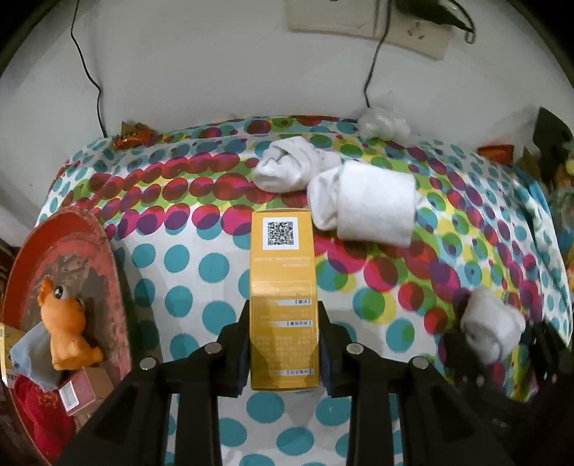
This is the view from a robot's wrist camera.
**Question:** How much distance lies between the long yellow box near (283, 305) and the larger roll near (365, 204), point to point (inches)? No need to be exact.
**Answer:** about 3 in

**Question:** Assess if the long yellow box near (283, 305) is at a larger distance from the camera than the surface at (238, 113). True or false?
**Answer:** false

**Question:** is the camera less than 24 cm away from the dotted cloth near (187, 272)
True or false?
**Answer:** true

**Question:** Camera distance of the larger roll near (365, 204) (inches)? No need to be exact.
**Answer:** about 5 in

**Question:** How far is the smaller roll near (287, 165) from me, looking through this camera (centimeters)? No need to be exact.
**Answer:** about 16 cm

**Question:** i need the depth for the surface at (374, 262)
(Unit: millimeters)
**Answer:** about 155 mm

